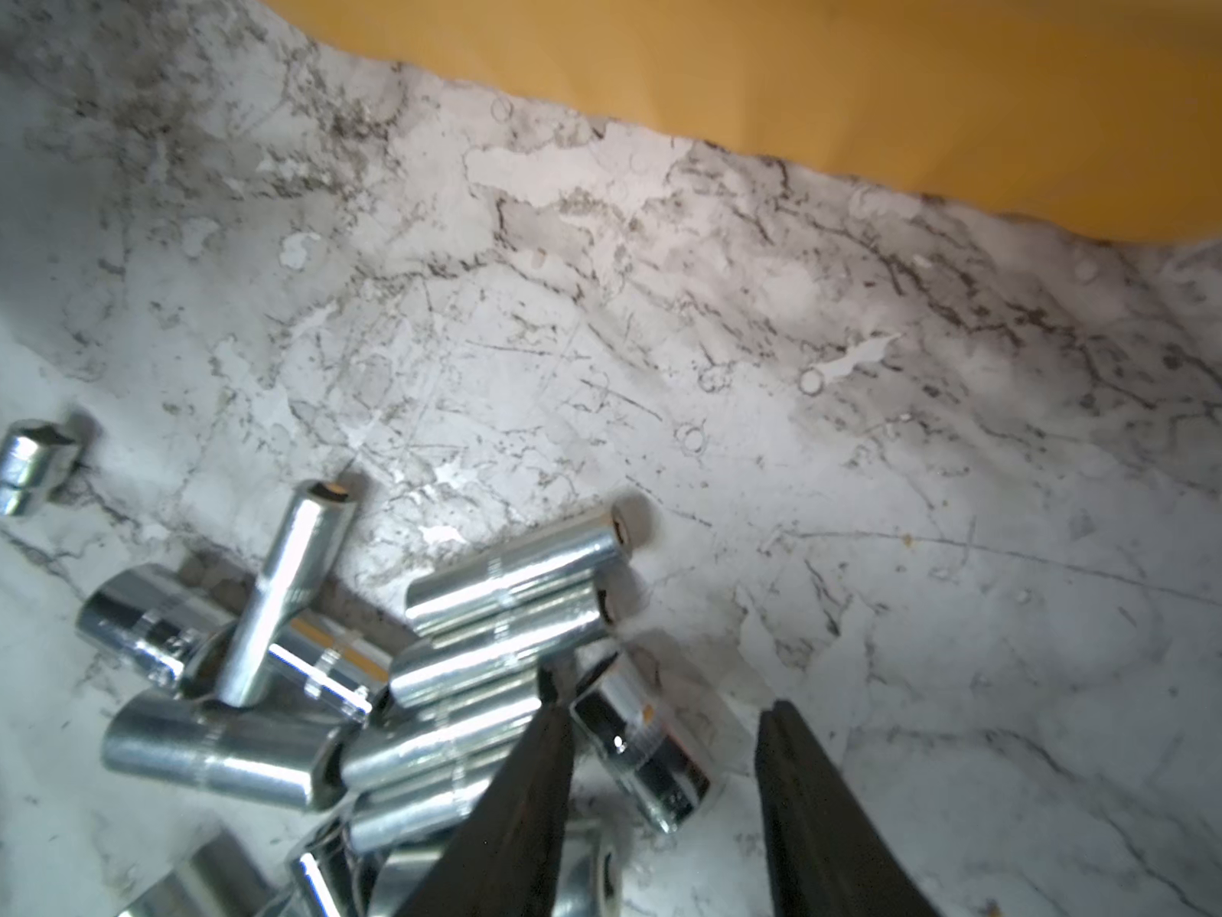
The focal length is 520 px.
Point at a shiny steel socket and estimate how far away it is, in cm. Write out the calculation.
Location: (553, 556)
Edge pixels: (405, 618), (625, 529)
Span in the image = √((625 - 405)² + (618 - 529)²) = 237 px
Real span ≈ 4.9 cm
Depth = focal length × real span / span in the image = 520 × 4.9 / 237 = 10.8 cm
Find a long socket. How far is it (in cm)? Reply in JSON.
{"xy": [318, 514], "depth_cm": 10.9}
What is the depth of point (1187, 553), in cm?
10.1
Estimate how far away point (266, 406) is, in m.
0.12
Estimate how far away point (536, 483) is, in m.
0.11
